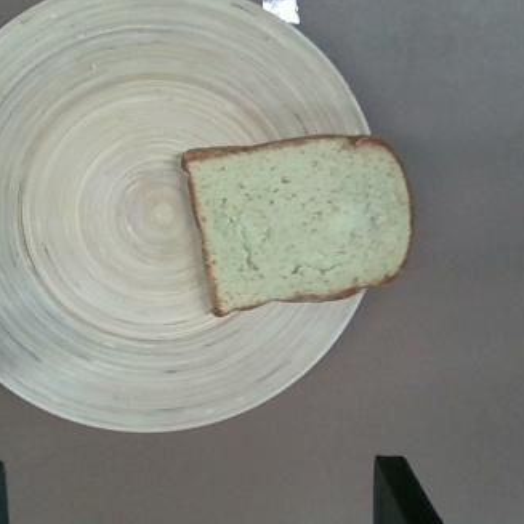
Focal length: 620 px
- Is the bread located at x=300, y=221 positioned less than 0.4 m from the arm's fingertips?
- Yes
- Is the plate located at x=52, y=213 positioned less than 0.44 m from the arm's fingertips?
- Yes
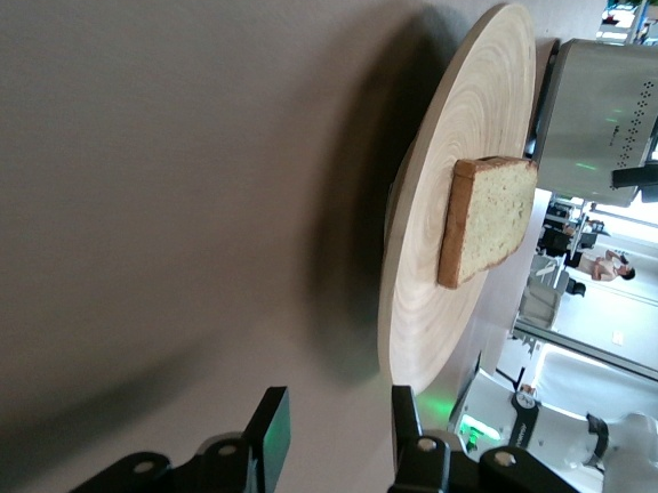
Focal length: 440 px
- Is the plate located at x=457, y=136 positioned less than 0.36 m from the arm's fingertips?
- Yes
